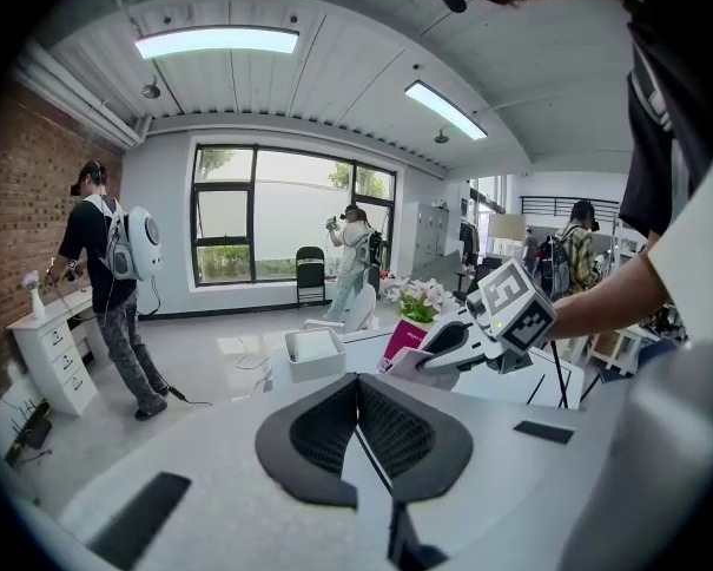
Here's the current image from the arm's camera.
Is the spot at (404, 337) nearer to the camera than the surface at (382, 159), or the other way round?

It's the spot at (404, 337).

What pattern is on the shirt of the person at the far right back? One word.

Plaid

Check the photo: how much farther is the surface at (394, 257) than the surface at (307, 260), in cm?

About 91 cm.

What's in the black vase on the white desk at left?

The vase is white; it holds flowers.

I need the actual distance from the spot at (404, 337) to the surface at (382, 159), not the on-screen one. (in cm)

It's about 346 cm.

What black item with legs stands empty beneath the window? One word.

Chair

